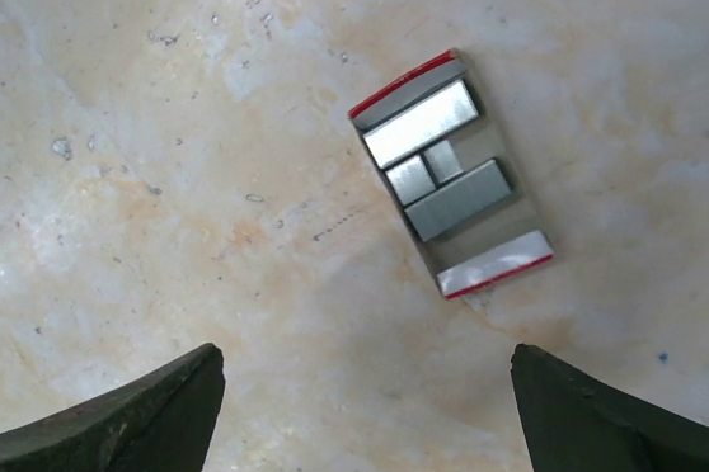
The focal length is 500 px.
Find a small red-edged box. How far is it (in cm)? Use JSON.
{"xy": [430, 136], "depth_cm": 15.3}
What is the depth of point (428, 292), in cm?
17.4
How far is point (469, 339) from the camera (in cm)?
17.6
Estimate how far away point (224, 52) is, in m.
0.166
